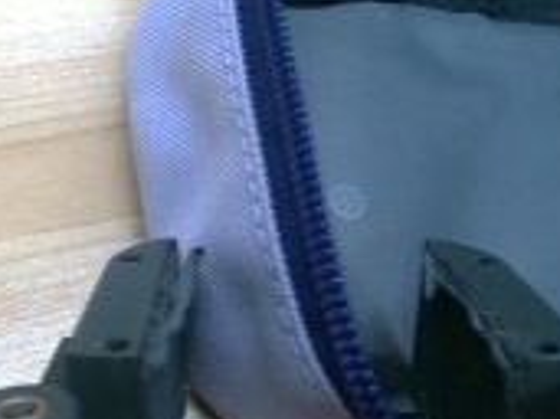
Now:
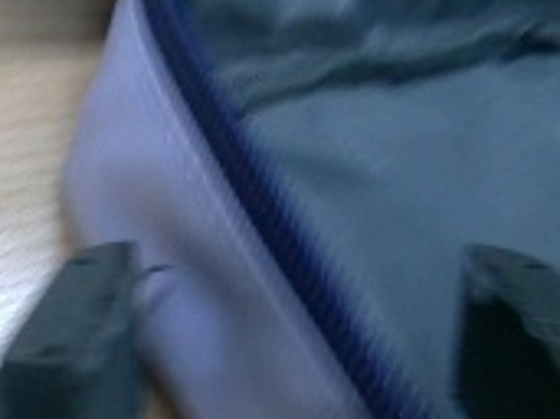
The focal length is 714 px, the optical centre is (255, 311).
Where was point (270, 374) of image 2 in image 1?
moved
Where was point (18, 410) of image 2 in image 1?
on the gripper
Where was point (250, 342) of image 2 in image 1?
moved
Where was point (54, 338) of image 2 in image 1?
on the gripper
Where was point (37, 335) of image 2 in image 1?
on the gripper
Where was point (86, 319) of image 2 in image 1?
on the gripper
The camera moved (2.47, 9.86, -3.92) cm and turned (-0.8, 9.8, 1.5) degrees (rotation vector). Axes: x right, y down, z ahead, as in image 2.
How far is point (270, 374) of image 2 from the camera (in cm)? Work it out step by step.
Same point in image 1: it moved, so can't triangulate
Estimated depth ≈ 8.5 cm
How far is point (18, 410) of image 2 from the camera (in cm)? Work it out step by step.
Same point in image 1: it moves with the camera, so can't triangulate
Estimated depth ≈ 7.1 cm
